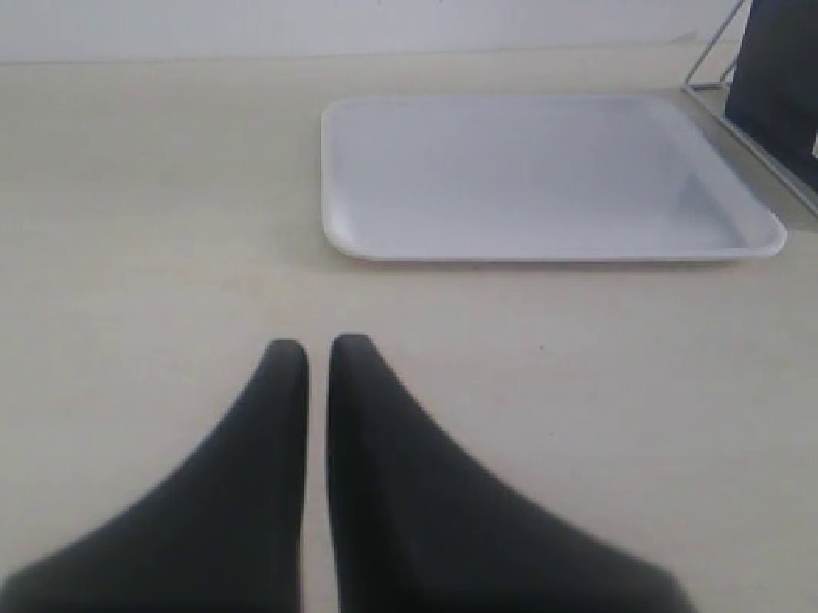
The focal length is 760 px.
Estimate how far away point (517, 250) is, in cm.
43.8
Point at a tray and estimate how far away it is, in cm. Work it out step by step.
Position in the image: (531, 182)
Edges: (322, 177), (739, 177)
Size in the image = 739 - 322 = 417 px
Actual size ≈ 27.0 cm
Distance from the camera = focal length × actual size / size in the image = 760 × 27.0 / 417 = 49.2 cm
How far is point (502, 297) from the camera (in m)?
0.411
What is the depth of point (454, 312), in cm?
40.2
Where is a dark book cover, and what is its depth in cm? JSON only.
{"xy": [779, 58], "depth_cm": 50.3}
